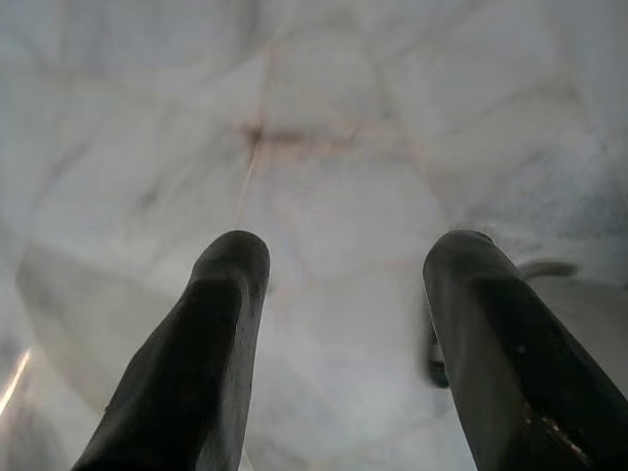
Prompt: Checking: how far is the point at (37, 105) from my camera right now? (Unit: m)
Response: 0.843 metres

Prompt: Checking: how far is the point at (577, 95) from my camera right now? (Unit: m)
Response: 0.599 metres

Prompt: Checking: how far is the point at (434, 68) from my camera right now? (Unit: m)
Response: 0.624 metres

Prompt: Checking: how far is the point at (10, 396) from my camera right now? (Unit: m)
Response: 0.781 metres

